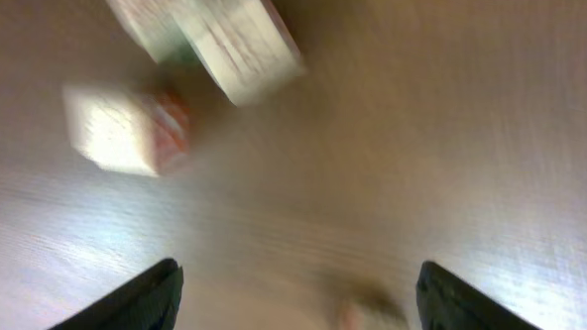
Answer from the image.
* **distance camera to the spot at pixel (317, 78):** 14.3 cm
* **the spot at pixel (161, 311) range from camera:** 8.3 cm
* **the spot at pixel (193, 104) camera range:** 15.8 cm
